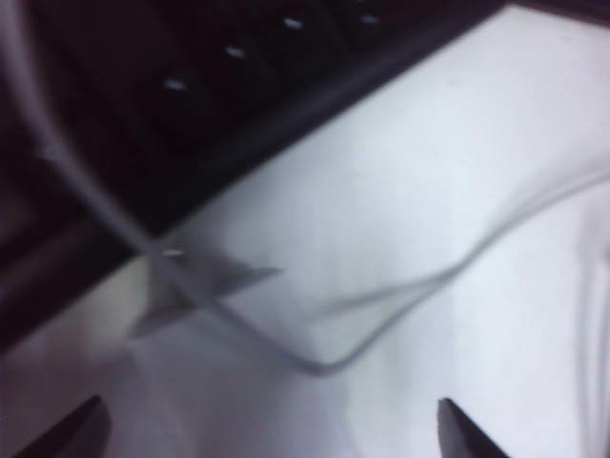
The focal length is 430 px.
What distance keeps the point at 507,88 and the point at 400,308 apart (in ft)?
0.358

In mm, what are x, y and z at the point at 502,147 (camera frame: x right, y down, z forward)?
(83, -36, 189)

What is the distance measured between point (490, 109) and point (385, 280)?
0.089 m

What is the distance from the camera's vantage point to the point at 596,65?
214mm

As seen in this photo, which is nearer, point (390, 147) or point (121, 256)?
point (121, 256)

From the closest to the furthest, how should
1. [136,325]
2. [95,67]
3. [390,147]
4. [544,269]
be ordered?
[95,67]
[136,325]
[390,147]
[544,269]

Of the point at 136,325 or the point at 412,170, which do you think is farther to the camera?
the point at 412,170

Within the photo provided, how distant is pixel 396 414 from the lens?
0.535ft

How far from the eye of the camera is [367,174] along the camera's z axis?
0.536 ft

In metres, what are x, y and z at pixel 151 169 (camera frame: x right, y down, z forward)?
(-0.041, -0.015, 0.109)

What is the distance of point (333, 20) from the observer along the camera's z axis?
12.7 cm

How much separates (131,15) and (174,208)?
48 mm

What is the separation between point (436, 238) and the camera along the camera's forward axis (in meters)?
0.174

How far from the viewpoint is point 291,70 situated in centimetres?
12.2

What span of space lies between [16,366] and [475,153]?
17.7cm

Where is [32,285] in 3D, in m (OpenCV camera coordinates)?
(-0.065, 0.013, 0.101)

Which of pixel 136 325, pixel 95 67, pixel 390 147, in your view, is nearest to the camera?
pixel 95 67

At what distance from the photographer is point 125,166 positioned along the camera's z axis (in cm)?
10.6

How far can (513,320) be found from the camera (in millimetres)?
186

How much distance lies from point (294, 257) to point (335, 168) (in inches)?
1.42

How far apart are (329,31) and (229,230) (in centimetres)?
6.8

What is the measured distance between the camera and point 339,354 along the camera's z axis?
0.156 metres

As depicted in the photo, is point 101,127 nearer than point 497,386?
Yes
